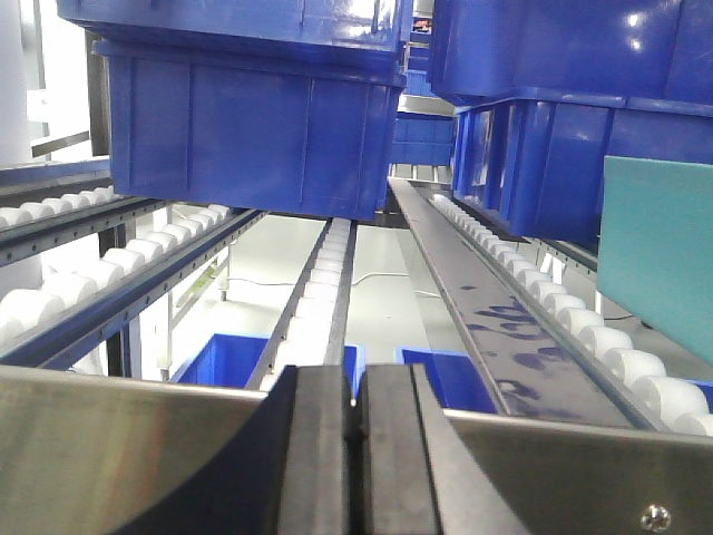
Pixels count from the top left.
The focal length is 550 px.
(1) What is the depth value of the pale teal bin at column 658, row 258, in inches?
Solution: 15.1 in.
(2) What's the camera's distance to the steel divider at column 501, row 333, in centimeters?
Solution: 29.0 cm.
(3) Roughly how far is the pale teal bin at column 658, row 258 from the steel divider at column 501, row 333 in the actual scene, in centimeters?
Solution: 17.0 cm.
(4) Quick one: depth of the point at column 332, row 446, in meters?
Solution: 0.083 m.
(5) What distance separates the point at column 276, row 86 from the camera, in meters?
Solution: 0.616 m.
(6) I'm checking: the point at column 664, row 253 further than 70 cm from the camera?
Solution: Nope.
